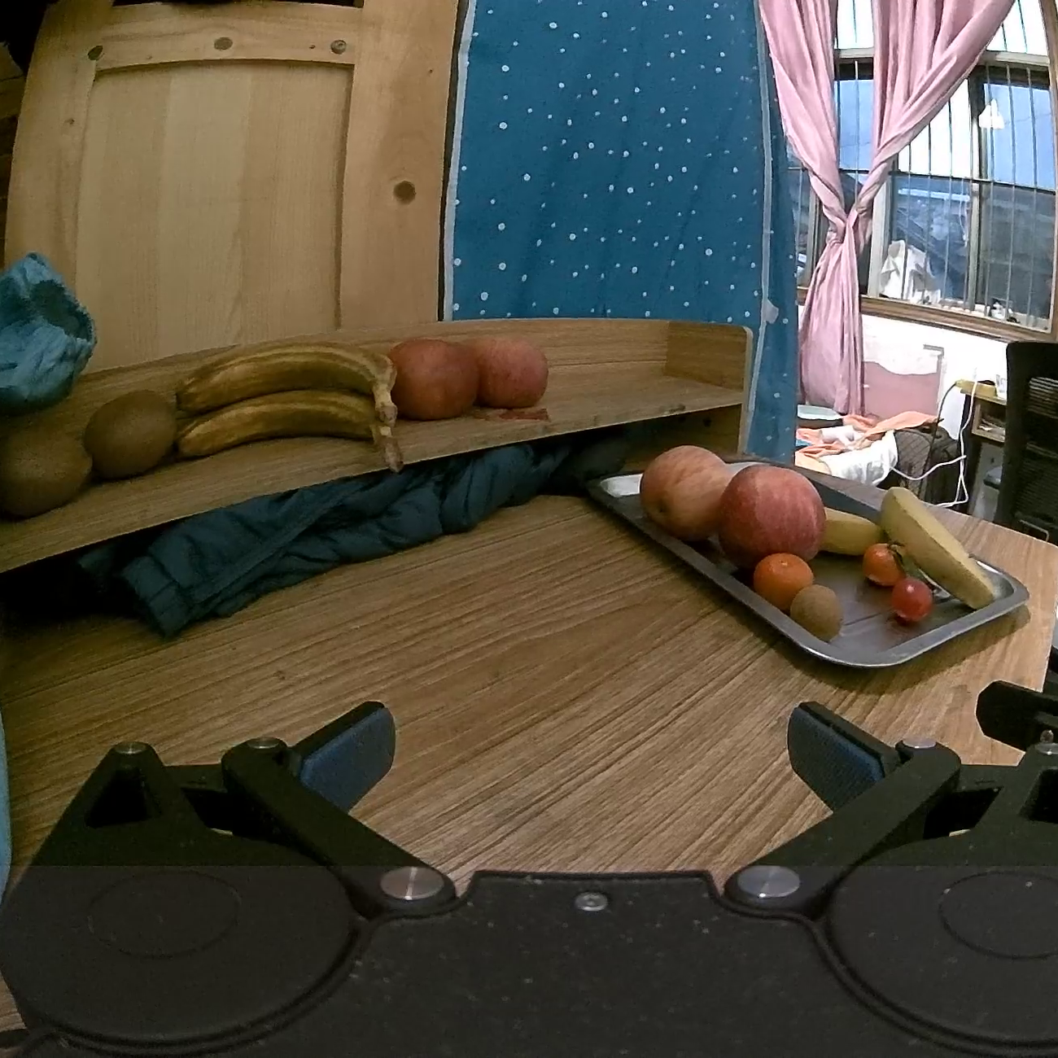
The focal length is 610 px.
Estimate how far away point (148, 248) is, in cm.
29.4
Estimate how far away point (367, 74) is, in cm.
33.6
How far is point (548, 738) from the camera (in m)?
0.226
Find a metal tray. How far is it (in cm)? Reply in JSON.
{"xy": [867, 604], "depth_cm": 33.5}
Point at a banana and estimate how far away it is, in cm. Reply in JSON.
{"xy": [265, 369], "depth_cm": 34.2}
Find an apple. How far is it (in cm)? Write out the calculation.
Location: (681, 487)
Edge pixels: (669, 532), (696, 446)
Size in the image = sqrt((696 - 669)^2 + (532 - 446)^2) = 90 px
Actual size: about 5.9 cm
Depth = focal length * actual size / size in the image = 610 * 5.9 / 90 = 40.0 cm
